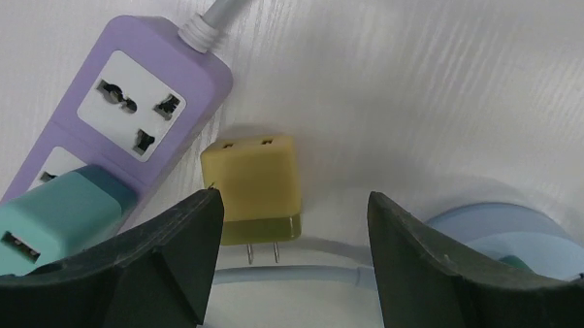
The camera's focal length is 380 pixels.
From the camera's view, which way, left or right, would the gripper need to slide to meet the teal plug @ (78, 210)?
left
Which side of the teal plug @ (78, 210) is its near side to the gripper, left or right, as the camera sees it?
right
